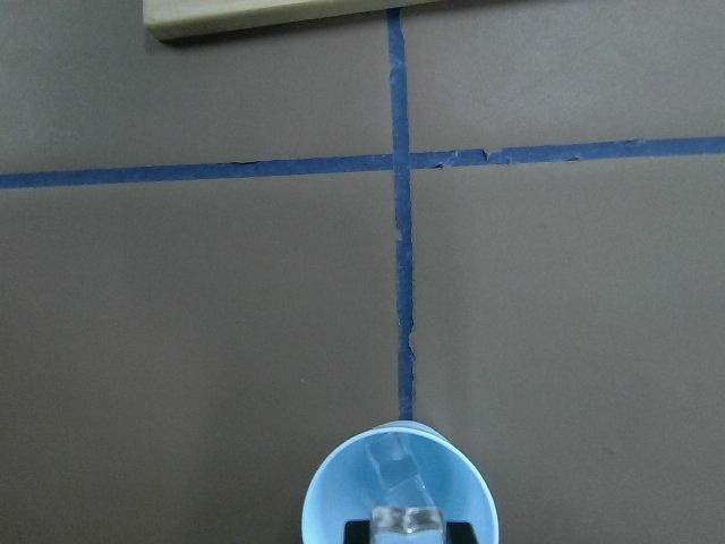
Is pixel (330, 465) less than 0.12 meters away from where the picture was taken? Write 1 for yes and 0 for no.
0
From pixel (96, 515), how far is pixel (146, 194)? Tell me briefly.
The actual distance between pixel (96, 515) and pixel (146, 194) is close to 0.19 meters.
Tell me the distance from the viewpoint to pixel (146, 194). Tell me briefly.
Measured from the camera, pixel (146, 194) is 0.32 meters away.
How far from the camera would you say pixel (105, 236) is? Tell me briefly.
The distance between the lens and pixel (105, 236) is 0.32 meters.
